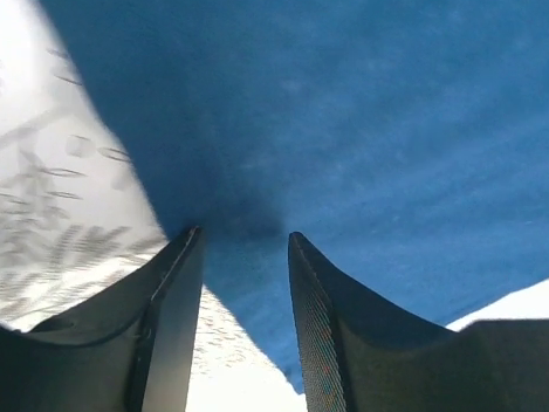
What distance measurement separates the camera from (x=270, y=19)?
0.107 m

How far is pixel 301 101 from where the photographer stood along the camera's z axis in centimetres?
12.8

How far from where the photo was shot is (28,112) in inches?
4.11

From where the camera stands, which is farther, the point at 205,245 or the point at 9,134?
the point at 205,245

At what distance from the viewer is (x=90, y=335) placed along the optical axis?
0.214 ft

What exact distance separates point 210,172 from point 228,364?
0.390ft

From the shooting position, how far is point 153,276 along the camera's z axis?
0.100 metres

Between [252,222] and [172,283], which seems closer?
[172,283]

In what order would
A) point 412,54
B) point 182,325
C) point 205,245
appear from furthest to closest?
point 205,245 → point 412,54 → point 182,325

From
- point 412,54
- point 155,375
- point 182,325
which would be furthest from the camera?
point 412,54

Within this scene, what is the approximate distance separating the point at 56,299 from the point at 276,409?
0.165m

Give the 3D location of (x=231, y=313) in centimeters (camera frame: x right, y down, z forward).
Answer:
(-1.8, 4.3, 18.9)

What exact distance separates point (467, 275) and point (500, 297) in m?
0.041

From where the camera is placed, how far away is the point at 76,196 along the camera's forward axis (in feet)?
0.412

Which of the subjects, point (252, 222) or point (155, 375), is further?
point (252, 222)

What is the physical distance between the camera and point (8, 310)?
15.0cm

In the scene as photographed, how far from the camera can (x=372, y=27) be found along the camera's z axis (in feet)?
0.389

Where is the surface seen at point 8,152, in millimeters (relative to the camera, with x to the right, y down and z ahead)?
(-67, -13, 110)

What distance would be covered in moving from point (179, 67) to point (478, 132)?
0.104 metres

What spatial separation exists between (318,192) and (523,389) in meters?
0.126

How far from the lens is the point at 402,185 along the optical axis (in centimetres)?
16.7

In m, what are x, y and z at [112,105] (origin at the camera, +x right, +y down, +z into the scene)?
(-0.040, -0.025, 0.110)

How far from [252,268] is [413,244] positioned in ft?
0.231
